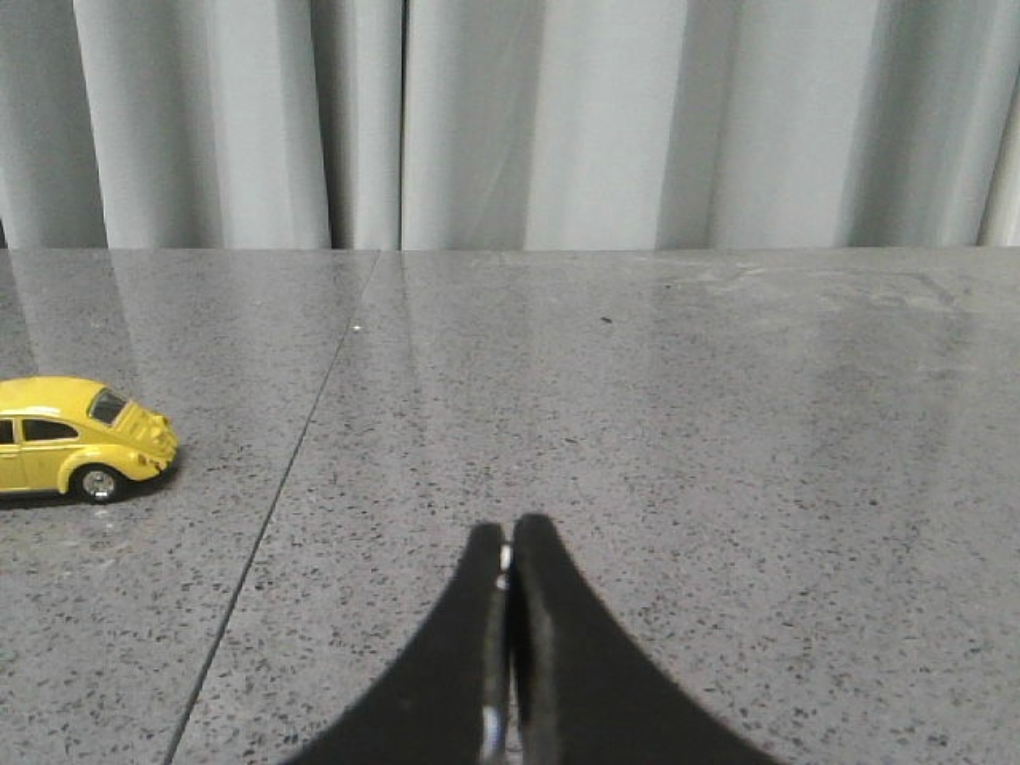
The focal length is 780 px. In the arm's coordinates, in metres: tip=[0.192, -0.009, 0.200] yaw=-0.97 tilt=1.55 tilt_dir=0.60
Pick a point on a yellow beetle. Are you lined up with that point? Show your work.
Yellow beetle: at (72, 434)
Spot straight below the gripper: below the image
Error right in the image ~ -0.172 m
Error up in the image ~ 0.175 m
Image right, in the arm's axes = (cos(yaw), sin(yaw)) = (cos(-0.97), sin(-0.97)) = (0.565, -0.825)
Image up, in the arm's axes = (-sin(yaw), cos(yaw)) = (0.825, 0.565)
Move = error right * image right + error up * image up = -0.172 * (0.565, -0.825) + 0.175 * (0.825, 0.565) = (0.047, 0.241) m
New position = tip + move = (0.192, -0.009) + (0.047, 0.241) = (0.239, 0.232) m
Length of the move = sqrt(0.047**2 + 0.241**2) = 0.246 m
Lined up (within 0.02 m)? 0.246 >= 0.02, so no
